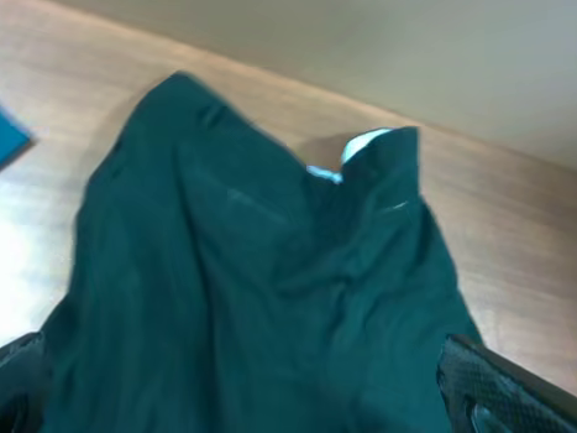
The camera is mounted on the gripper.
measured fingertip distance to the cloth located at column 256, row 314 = 30.8 centimeters
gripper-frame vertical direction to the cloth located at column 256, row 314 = down
